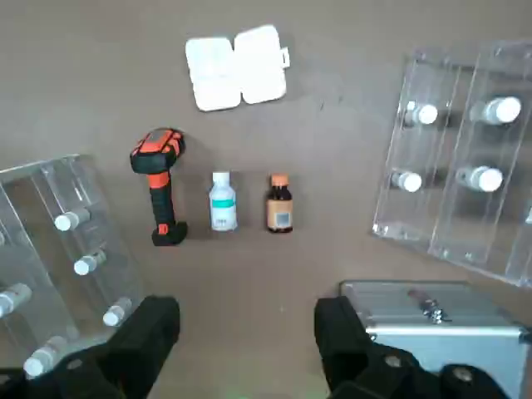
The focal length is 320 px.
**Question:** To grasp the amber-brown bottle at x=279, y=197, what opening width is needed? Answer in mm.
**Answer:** 43 millimetres

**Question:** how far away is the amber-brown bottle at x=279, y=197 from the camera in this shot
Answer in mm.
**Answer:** 548 millimetres

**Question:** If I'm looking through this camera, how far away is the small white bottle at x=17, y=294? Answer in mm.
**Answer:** 518 millimetres

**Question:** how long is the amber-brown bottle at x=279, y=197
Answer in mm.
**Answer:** 99 millimetres

